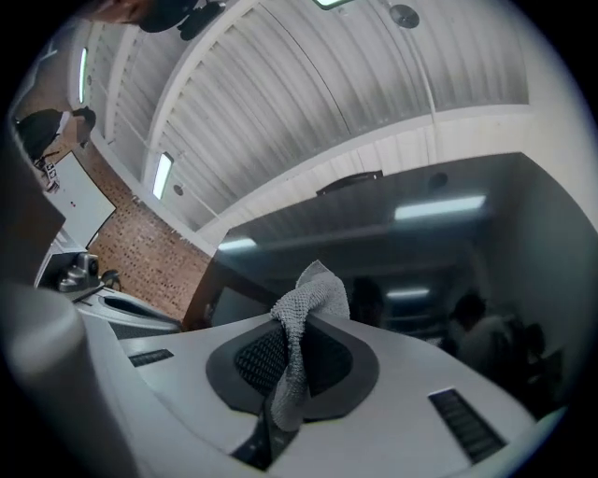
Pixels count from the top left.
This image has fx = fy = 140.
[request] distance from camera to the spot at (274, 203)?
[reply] approximately 232.5 cm
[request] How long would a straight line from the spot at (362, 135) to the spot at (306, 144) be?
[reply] approximately 65.9 cm
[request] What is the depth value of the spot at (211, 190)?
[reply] approximately 229.8 cm
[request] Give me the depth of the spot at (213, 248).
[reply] approximately 362.6 cm
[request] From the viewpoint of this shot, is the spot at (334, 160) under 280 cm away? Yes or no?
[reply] yes
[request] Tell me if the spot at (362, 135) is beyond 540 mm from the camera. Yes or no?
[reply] yes
